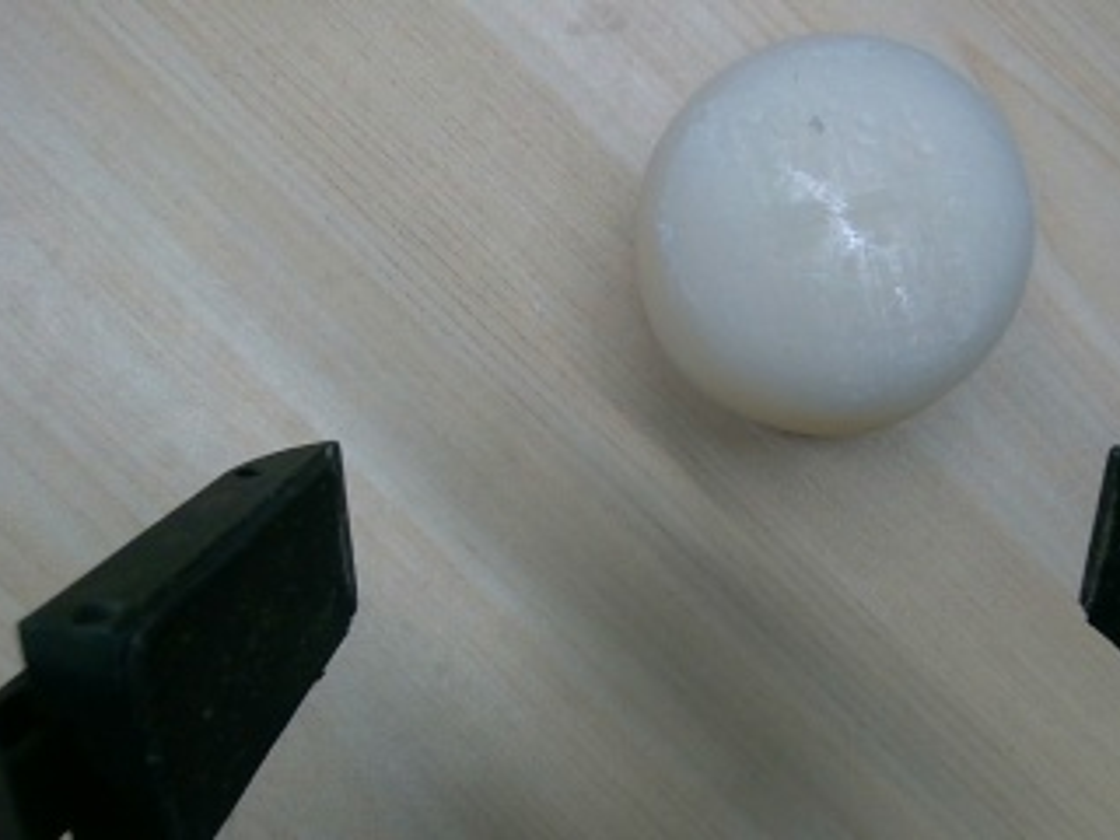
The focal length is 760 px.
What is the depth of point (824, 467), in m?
0.153
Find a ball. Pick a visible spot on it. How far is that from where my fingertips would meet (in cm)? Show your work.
Where the fingertips would meet: at (706, 463), depth ≈ 11.2 cm
Ball: at (834, 225), depth ≈ 11.2 cm
Forward = object depth - fingertip depth = 11.2 - 11.2 = 0.0 cm
Right of the fingertips ≈ 1.9 cm
Down from the fingertips ≈ -3.5 cm
Straight-line distance = √(forward² + right² + down²) = √(0.0² + 1.9² + (-3.5)²) = 4.0 cm
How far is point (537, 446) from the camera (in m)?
0.151
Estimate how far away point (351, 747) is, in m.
0.146
